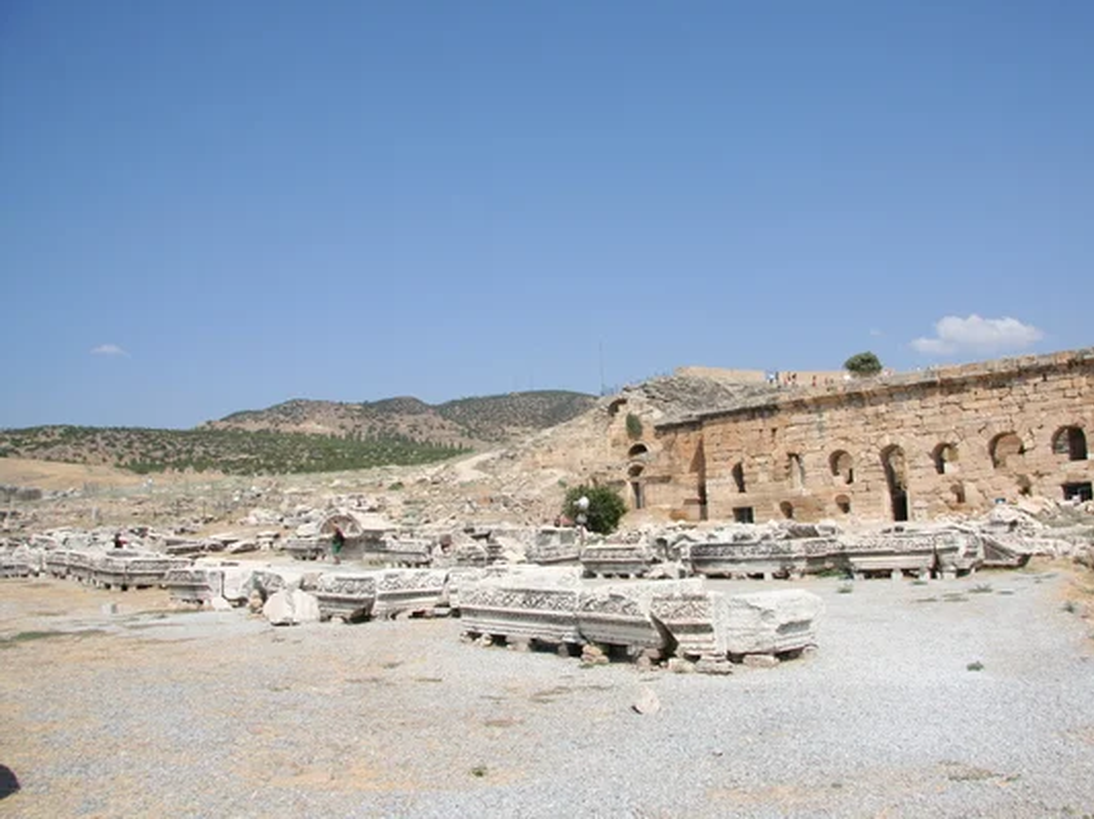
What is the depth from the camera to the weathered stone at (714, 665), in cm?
727.9
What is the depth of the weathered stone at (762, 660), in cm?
743.0
